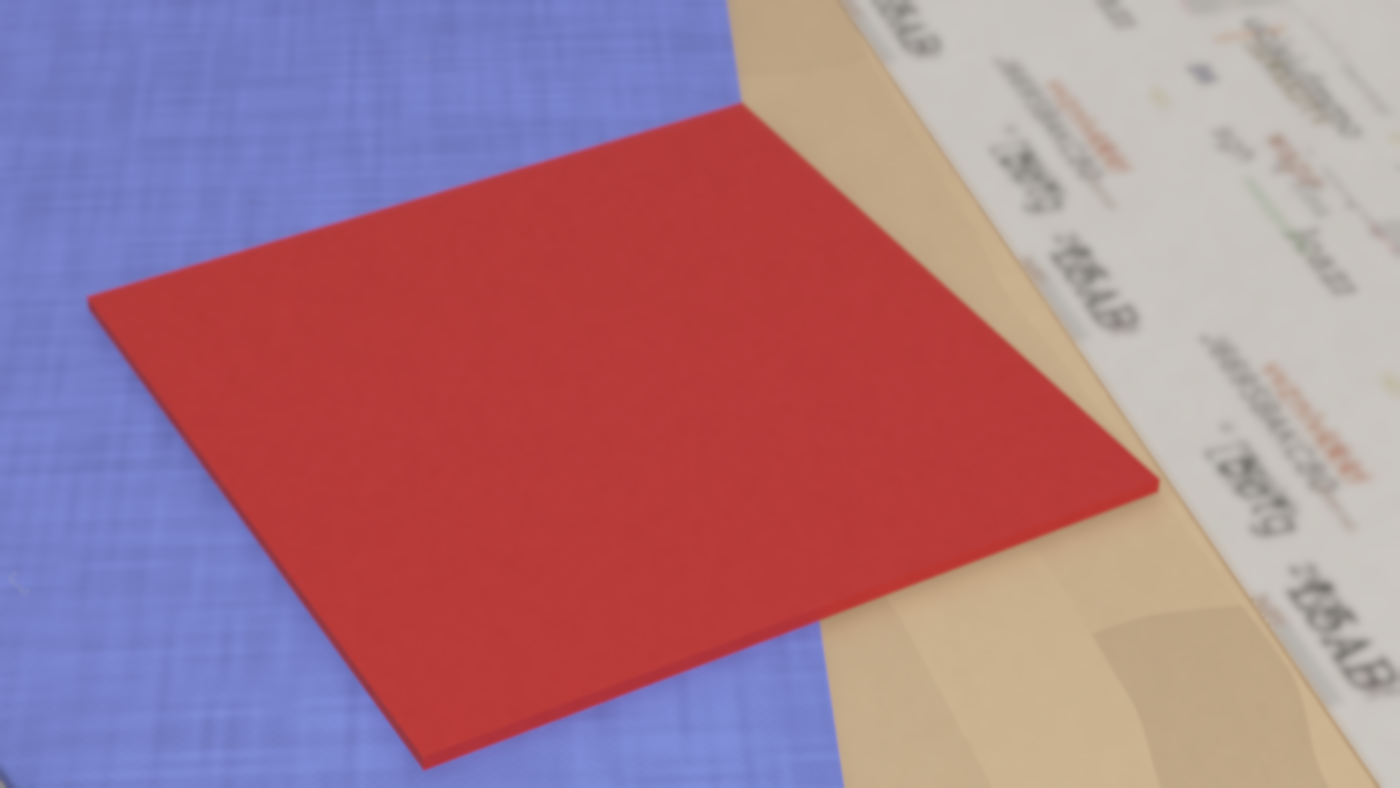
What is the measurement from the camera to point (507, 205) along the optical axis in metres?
0.442

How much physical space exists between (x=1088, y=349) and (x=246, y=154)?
1.223m

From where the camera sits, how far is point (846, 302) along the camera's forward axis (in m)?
0.425

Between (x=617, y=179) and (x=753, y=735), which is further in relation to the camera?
(x=617, y=179)

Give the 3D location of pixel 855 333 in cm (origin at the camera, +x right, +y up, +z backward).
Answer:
(2.1, 0.8, -41.9)

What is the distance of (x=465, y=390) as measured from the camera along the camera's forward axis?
16.05 inches

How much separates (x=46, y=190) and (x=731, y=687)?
142 millimetres

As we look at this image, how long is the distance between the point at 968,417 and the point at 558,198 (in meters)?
0.074

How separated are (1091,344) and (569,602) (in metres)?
1.299

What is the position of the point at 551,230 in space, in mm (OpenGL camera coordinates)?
(-21, 23, -438)

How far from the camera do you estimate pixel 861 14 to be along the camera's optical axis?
6.316 feet

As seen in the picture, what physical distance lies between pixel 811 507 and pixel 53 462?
0.096 meters

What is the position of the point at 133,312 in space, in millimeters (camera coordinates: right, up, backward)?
(-76, 11, -421)

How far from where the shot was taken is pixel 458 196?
1.457ft

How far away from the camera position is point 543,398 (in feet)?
1.334

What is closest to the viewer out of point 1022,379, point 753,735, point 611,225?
point 753,735

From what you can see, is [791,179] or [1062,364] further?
[791,179]

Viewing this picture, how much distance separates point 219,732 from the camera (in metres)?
0.359

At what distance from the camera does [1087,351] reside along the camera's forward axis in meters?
1.648

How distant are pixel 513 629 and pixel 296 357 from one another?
0.062 meters

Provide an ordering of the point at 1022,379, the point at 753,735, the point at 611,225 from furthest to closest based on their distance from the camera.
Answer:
the point at 611,225, the point at 1022,379, the point at 753,735

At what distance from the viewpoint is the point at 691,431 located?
401 millimetres
